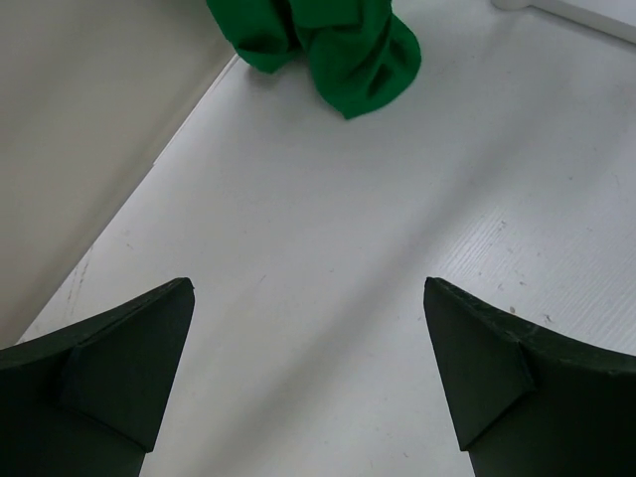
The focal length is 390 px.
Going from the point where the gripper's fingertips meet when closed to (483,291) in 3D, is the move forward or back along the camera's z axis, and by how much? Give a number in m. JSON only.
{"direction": "forward", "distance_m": 0.195}

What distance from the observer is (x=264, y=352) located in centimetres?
41.1

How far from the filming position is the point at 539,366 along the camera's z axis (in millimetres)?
72

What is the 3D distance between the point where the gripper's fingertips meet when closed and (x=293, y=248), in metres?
0.29

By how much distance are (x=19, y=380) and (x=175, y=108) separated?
589mm

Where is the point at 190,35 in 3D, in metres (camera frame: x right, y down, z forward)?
(-0.182, -0.291, 0.537)

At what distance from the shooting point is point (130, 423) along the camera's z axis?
0.336 ft

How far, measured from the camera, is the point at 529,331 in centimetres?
8.9

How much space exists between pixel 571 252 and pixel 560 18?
0.25 metres

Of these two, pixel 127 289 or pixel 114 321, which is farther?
pixel 127 289

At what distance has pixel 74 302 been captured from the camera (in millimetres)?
553

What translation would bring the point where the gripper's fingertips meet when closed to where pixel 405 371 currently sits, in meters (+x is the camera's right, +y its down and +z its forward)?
(0.083, 0.098, 0.201)

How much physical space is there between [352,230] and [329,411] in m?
0.18

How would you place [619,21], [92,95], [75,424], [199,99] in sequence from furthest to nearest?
[199,99] → [92,95] → [619,21] → [75,424]

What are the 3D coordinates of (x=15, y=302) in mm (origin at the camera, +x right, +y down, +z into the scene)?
(-457, 88, 576)

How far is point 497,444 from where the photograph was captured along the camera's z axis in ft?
0.29

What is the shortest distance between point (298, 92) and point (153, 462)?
0.47m

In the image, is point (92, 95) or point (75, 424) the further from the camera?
point (92, 95)

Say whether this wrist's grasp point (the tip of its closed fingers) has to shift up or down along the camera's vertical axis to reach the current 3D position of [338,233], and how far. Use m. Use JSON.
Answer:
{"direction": "up", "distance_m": 0.028}

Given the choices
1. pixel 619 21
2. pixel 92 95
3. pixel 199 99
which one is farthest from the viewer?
pixel 199 99

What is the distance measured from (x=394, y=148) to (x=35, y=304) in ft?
1.88

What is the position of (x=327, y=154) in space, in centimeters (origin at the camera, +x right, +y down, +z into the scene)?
(0.8, -10.5, 45.5)

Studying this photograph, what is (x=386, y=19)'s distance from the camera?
41.5 centimetres

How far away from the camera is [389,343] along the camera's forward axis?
1.191ft

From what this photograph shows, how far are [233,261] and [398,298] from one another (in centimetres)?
20.3

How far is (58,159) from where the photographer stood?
509 mm

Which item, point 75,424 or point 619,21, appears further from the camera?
point 619,21
